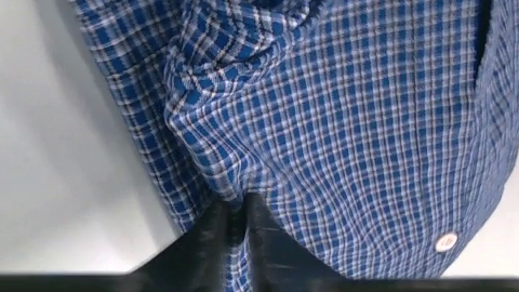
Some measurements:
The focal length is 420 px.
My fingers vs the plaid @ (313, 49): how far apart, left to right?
The left/right gap between the gripper fingers and the plaid @ (313, 49) measures 0.030 m to the right.

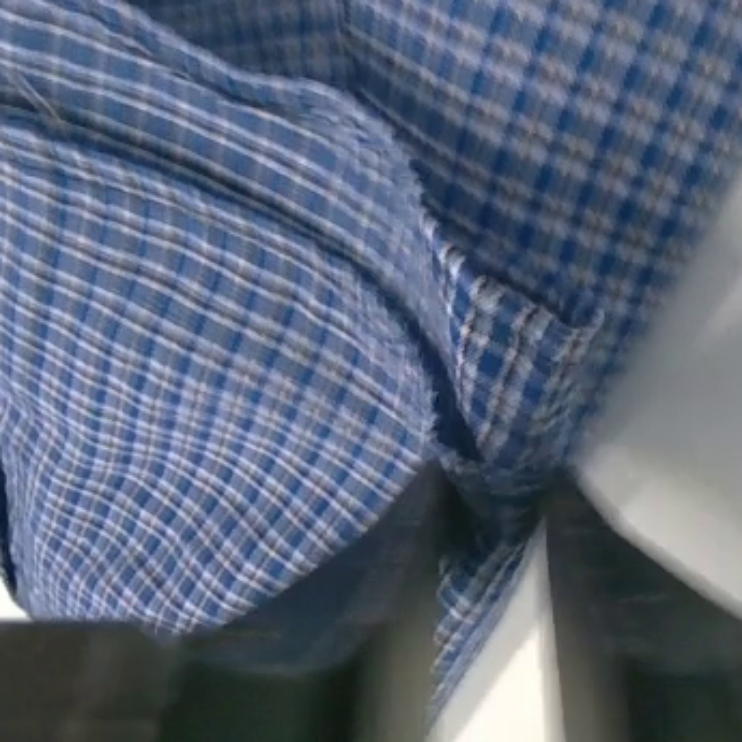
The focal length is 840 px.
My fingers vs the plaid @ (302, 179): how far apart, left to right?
The left/right gap between the gripper fingers and the plaid @ (302, 179) measures 0.037 m to the left.

